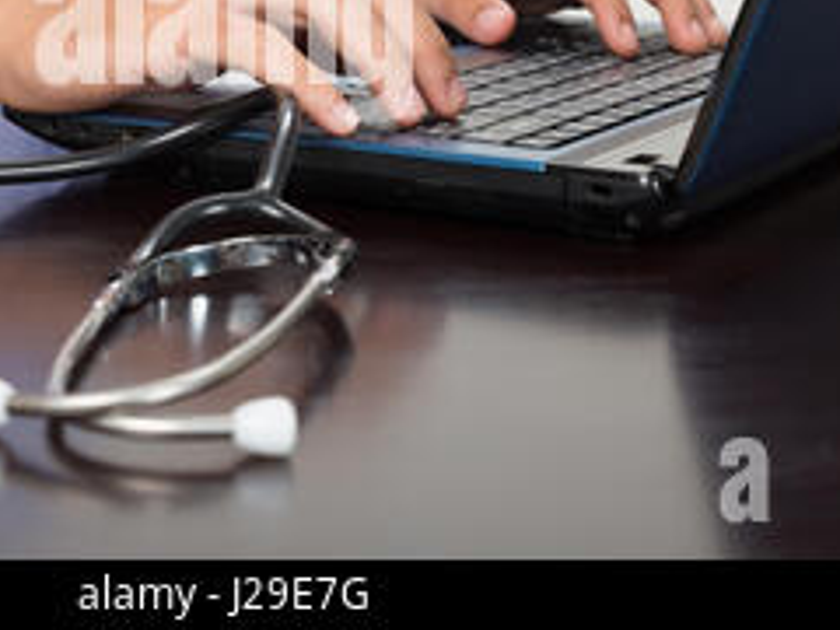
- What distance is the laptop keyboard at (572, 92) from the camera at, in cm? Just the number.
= 96.9
